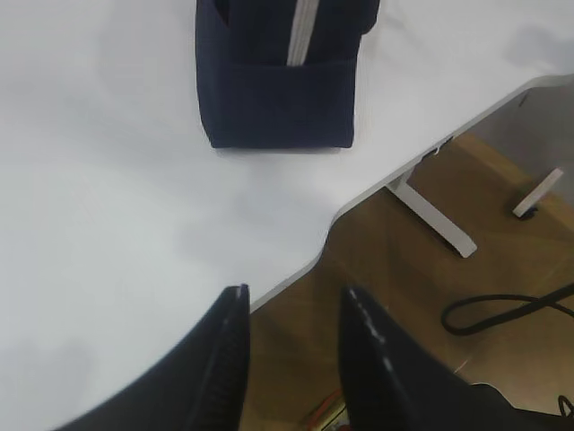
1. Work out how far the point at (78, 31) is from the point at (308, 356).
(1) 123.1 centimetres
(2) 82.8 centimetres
(2)
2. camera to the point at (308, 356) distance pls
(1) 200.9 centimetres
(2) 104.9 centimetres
(2)
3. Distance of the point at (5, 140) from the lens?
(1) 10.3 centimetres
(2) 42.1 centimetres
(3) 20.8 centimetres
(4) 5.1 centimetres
(2)
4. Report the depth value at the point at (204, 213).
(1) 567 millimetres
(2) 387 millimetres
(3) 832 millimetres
(2)
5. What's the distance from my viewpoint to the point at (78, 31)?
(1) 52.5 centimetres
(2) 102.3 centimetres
(1)
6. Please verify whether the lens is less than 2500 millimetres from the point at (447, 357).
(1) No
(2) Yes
(2)
